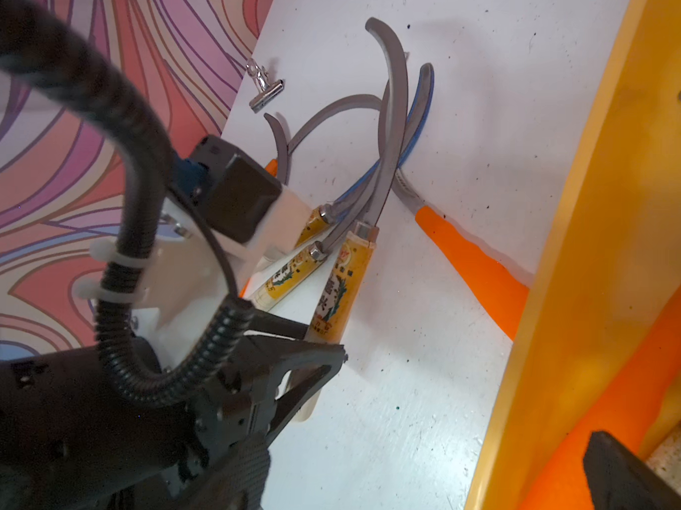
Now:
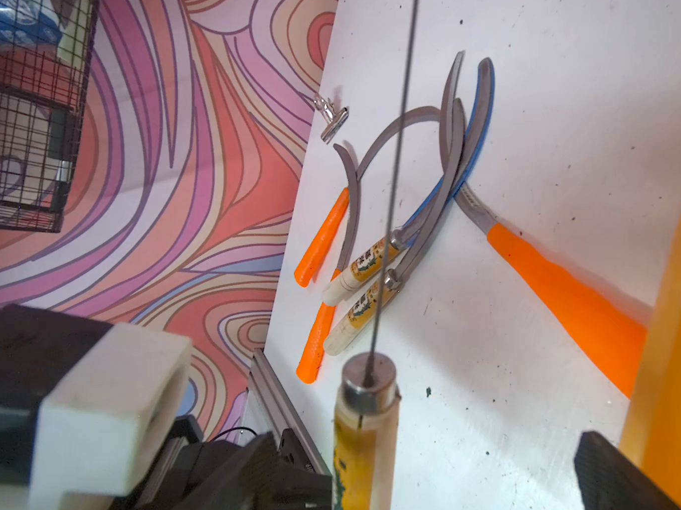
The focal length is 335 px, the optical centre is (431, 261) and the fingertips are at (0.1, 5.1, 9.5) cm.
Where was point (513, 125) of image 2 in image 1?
[446, 125]
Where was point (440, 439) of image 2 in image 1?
[353, 401]
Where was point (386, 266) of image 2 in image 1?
[313, 238]
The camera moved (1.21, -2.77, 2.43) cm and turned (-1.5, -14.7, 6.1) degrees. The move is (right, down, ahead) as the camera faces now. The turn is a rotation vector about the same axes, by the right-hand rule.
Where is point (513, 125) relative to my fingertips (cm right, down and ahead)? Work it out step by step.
Same point in image 1: (446, 125)
Lens distortion: small
Corrected for the turn = (446, 125) rotated by (1.5, 14.7, -6.1) degrees = (519, 103)
Parallax in y = 103 − 125 = -22 px
Pixels from centre = 103 − 261 = -158 px
Depth = (focal length × move down − pixels from centre × move ahead) / parallax = (335 × (-2.77) − (-158) × 2.43) / (-22) = (-927.95 − (-383.94)) / (-22) = -544.01 / (-22) = 24.7 cm
Right of the camera ≈ 6.1 cm
Down from the camera ≈ -9.3 cm
From the fingertips = (right, down, depth) − fingertips = (6.1, -9.3, 24.7) − (0.1, 5.1, 9.5) = (6.0, -14.4, 15.2) cm
Between the fingers? no
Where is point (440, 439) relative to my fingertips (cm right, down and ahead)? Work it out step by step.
Same point in image 1: (353, 401)
Lens distortion: small
Corrected for the turn = (353, 401) rotated by (1.5, 14.7, -6.1) degrees = (455, 391)
Parallax in y = 391 − 439 = -48 px
Pixels from centre = 391 − 261 = 130 px
Depth = (focal length × move down − pixels from centre × move ahead) / parallax = (335 × (-2.77) − 130 × 2.43) / (-48) = (-927.95 − 315.9) / (-48) = -1243.85 / (-48) = 25.9 cm
Right of the camera ≈ 0.7 cm
Down from the camera ≈ 12.8 cm
From the fingertips = (right, down, depth) − fingertips = (0.7, 12.8, 25.9) − (0.1, 5.1, 9.5) = (0.6, 7.7, 16.4) cm
Between the fingers? no
